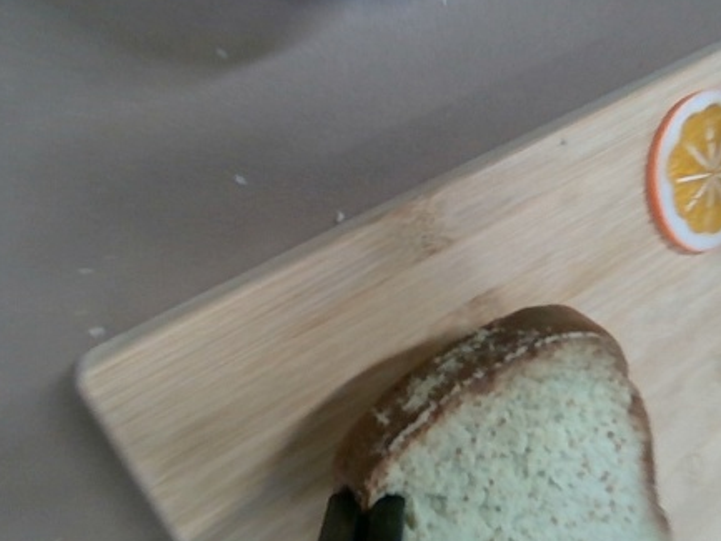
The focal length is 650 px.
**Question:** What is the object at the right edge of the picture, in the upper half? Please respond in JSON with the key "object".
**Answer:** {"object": "orange slice"}

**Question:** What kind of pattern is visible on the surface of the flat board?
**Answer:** The board's surface shows a streaked wood grain.

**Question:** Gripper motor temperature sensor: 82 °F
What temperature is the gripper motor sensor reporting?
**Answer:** 82 °F

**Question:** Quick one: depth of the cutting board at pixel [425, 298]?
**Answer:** 19.3 centimetres.

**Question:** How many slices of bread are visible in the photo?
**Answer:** There is one slice of bread visible.

